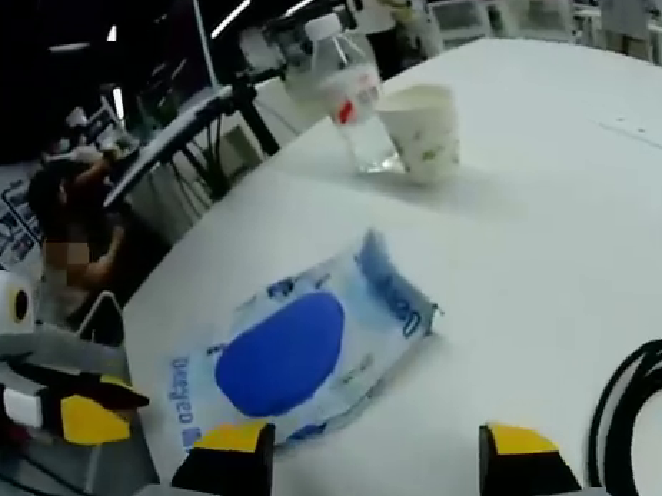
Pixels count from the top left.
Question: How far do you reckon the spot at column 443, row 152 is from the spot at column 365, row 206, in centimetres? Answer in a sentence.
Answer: Measured in 3D, the distance from the spot at column 443, row 152 to the spot at column 365, row 206 is 9.1cm.

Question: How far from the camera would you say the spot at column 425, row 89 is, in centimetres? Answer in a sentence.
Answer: The z-distance from the camera to the spot at column 425, row 89 is 24.6cm.

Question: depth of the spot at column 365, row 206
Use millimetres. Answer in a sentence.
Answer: The spot at column 365, row 206 is at a depth of 287mm.

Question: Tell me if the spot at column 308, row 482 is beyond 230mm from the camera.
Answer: no

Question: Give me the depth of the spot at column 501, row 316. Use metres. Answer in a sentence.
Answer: From the lens, the spot at column 501, row 316 is about 0.156m away.

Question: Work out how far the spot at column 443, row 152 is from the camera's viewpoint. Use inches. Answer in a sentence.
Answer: In camera coordinates, the spot at column 443, row 152 has a depth of 9.3in.

